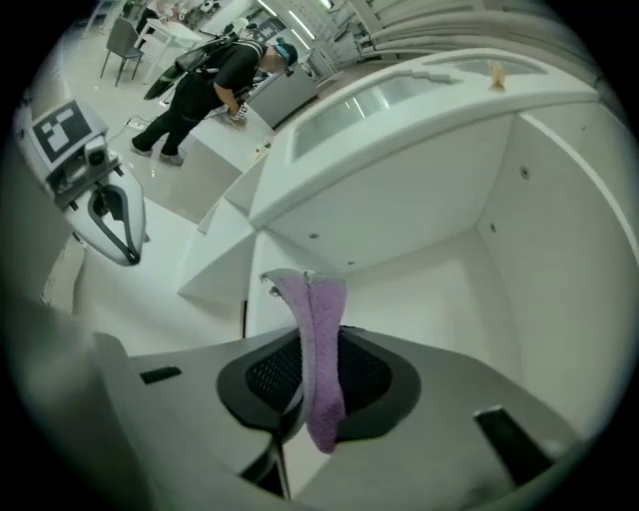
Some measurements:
depth margin the shelf board at column 429, row 309 over the cloth at column 319, row 349	147mm
point column 263, row 195 distance from lens	178mm
viewer distance to point column 432, row 282	249mm
